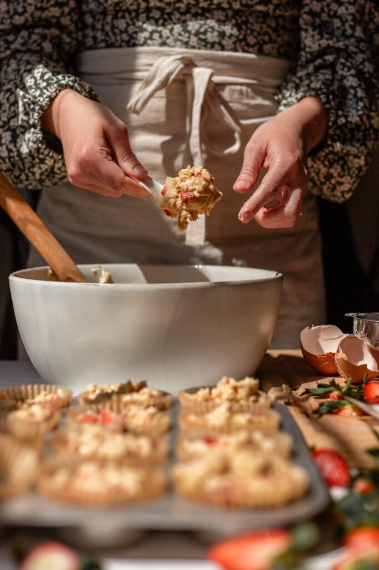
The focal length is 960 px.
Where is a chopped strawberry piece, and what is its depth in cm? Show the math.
Location: (332, 467)
Endpoints: (317, 449), (347, 485)
Apparent span = √((347 − 317)² + (485 − 449)²) = 47 px
True span ≈ 3.1 cm
Distance from the camera = focal length × true span / apparent span = 960 × 3.1 / 47 = 63.3 cm
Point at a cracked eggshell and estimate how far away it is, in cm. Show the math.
Location: (322, 347)
Endpoints: (318, 325), (325, 374)
Apparent span = √((325 − 318)² + (374 − 325)²) = 49 px
True span ≈ 4.8 cm
Distance from the camera = focal length × true span / apparent span = 960 × 4.8 / 49 = 94.0 cm
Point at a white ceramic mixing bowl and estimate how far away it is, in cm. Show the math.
Location: (148, 323)
Endpoints: (18, 328), (275, 318)
Apparent span = √((275 − 18)² + (328 − 318)²) = 257 px
True span ≈ 22.0 cm
Distance from the camera = focal length × true span / apparent span = 960 × 22.0 / 257 = 82.2 cm
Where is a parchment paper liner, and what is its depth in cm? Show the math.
Location: (245, 487)
Endpoints: (176, 490), (308, 485)
Apparent span = √((308 − 176)² + (490 − 485)²) = 132 px
True span ≈ 7.8 cm
Distance from the camera = focal length × true span / apparent span = 960 × 7.8 / 132 = 56.7 cm
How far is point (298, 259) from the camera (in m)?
1.165
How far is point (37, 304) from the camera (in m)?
0.826
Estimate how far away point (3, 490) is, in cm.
57.1
